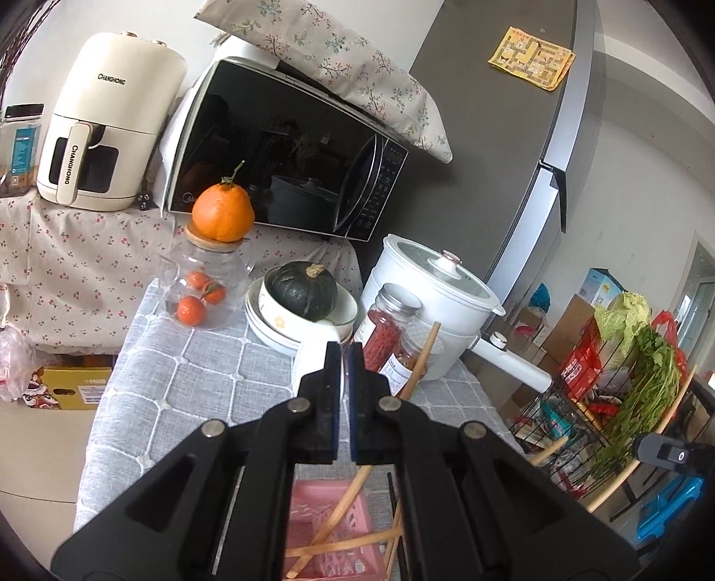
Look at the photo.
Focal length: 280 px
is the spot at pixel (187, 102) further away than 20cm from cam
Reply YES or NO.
YES
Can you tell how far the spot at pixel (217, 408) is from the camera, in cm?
24.7
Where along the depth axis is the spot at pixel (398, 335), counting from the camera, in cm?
34.2
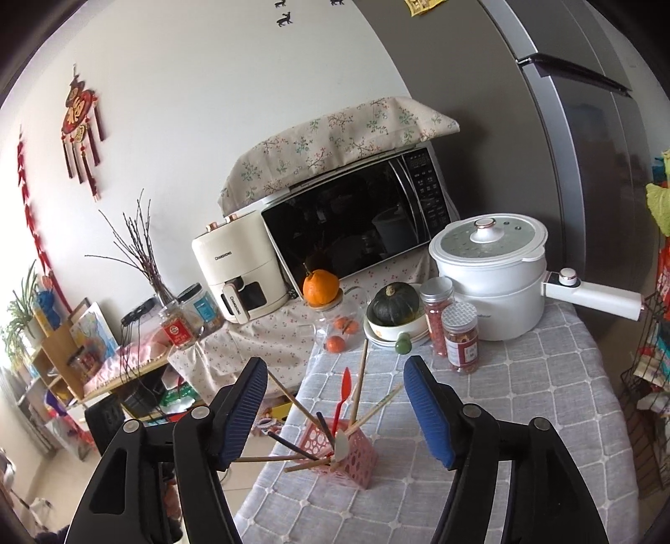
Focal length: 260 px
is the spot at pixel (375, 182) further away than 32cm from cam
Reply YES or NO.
YES
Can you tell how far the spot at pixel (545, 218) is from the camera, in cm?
44.3
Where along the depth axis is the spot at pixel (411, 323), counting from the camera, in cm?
46.2
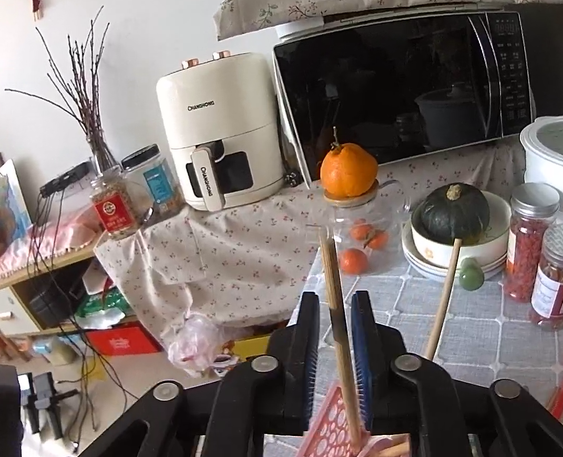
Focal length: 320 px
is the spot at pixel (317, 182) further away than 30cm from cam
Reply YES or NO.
YES
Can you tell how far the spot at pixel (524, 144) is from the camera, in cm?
30.5
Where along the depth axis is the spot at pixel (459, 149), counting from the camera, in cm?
53.8
